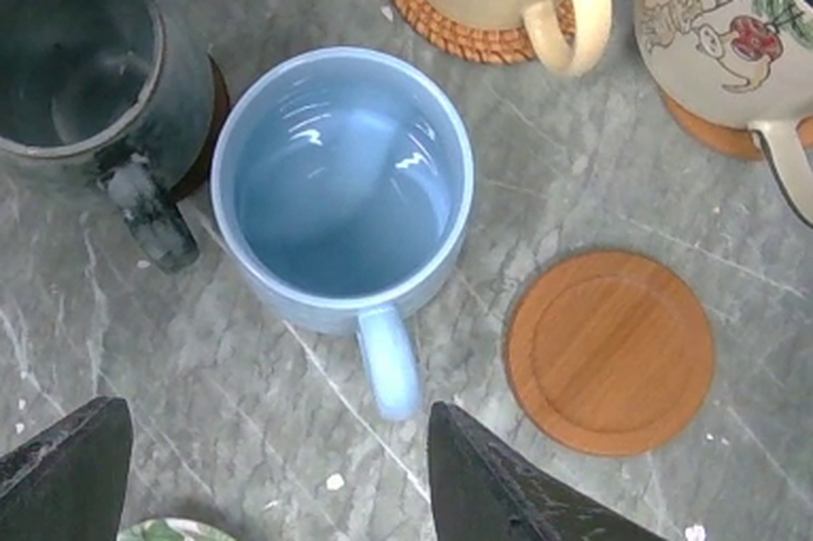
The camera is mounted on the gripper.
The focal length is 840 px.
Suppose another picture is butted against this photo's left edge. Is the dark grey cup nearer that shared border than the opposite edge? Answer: Yes
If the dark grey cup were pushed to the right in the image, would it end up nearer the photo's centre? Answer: Yes
